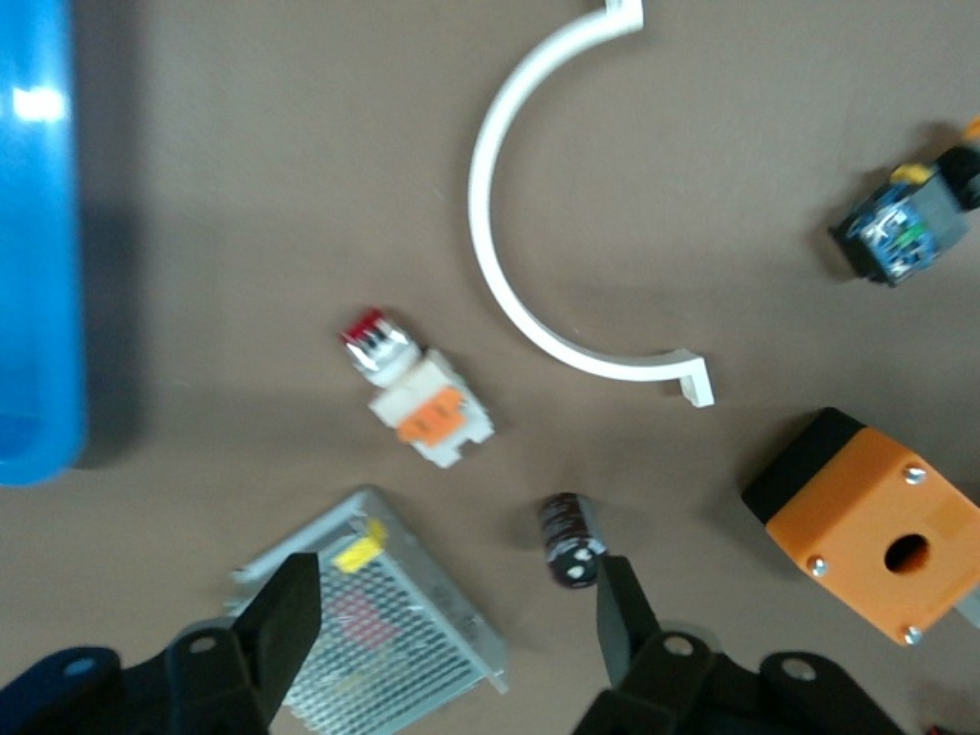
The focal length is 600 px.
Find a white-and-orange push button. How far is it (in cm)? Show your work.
Position in the image: (414, 391)
Edges: (353, 323), (462, 444)
Size in the image = √((462 - 353)² + (444 - 323)²) = 163 px
Physical size ≈ 7.7 cm
Distance from the camera = focal length · physical size / size in the image = 600 · 7.7 / 163 = 28.3 cm
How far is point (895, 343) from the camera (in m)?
0.30
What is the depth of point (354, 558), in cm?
28.5
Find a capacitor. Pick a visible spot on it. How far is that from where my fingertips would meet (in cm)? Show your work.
Where the fingertips would meet: pixel (457, 598), depth ≈ 16.4 cm
Capacitor: pixel (570, 541), depth ≈ 28.1 cm
Ahead = object depth - fingertip depth = 28.1 - 16.4 = 11.7 cm
Right of the fingertips ≈ 4.6 cm
Down from the fingertips ≈ 1.7 cm
Distance = √(ahead² + right² + down²) = √(11.7² + 4.6² + 1.7²) = 12.7 cm
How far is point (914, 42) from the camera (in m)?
0.27
